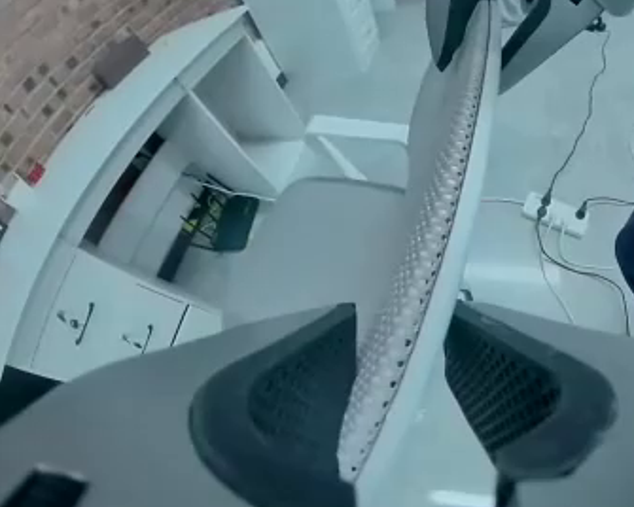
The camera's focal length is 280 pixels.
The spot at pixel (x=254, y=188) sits 1227 millimeters from the camera.
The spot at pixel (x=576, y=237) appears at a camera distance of 677 millimeters.
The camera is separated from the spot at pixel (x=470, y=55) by 110 millimeters.
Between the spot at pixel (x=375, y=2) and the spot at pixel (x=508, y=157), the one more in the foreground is the spot at pixel (x=508, y=157).
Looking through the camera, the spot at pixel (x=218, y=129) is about 869 millimeters away.
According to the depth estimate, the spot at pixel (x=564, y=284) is 670 millimeters from the camera.
